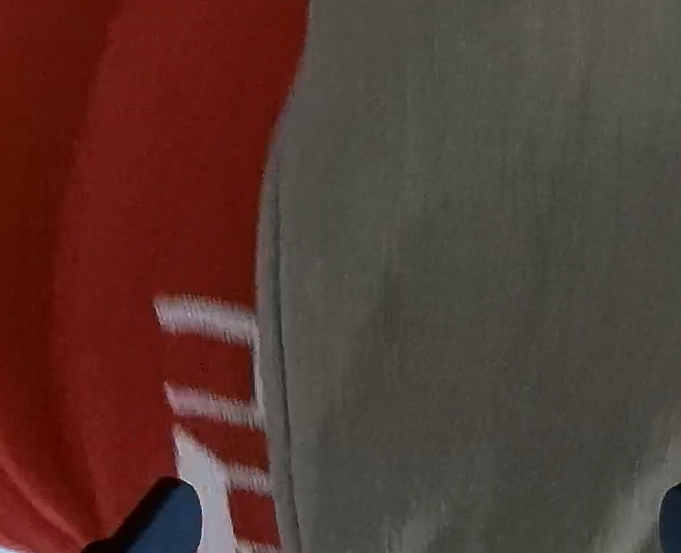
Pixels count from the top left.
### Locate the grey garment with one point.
(646, 215)

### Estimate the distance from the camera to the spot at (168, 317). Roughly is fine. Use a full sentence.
The range from the camera to the spot at (168, 317) is 14 cm.

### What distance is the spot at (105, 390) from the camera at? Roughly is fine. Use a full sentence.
From where the picture was taken, the spot at (105, 390) is about 14 cm away.

